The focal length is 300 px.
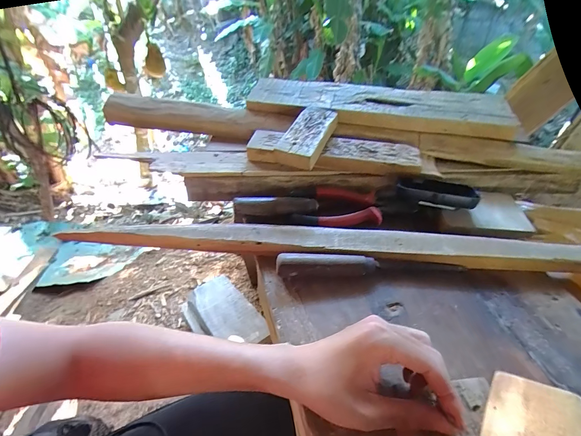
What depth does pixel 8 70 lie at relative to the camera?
1989mm

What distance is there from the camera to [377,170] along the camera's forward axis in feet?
1.519

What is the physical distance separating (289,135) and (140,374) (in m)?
0.352

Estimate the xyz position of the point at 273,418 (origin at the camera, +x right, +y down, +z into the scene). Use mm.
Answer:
(-26, 294, 439)

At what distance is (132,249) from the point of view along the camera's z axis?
6.001ft

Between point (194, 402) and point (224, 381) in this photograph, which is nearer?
point (224, 381)

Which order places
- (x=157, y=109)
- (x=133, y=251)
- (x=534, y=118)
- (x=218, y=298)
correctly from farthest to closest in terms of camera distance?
(x=133, y=251), (x=218, y=298), (x=534, y=118), (x=157, y=109)

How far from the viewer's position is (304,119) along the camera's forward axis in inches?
19.06

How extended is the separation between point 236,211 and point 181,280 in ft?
3.675

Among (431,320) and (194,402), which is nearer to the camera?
(431,320)

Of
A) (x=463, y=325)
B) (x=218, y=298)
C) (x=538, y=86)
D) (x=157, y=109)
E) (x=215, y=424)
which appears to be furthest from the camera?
(x=218, y=298)

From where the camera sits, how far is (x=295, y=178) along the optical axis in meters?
0.477

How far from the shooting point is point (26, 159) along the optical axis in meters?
2.166

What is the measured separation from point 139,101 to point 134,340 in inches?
17.68

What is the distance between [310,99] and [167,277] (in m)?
1.159

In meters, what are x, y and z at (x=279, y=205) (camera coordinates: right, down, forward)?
(-0.017, -0.018, 0.446)

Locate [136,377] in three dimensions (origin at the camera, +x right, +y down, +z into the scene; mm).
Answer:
(-156, 161, 304)

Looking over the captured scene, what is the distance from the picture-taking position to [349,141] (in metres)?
0.492

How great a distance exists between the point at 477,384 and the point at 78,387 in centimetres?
38.3

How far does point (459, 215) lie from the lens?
0.433m

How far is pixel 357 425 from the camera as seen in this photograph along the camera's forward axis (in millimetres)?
229

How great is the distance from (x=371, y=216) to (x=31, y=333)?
421mm
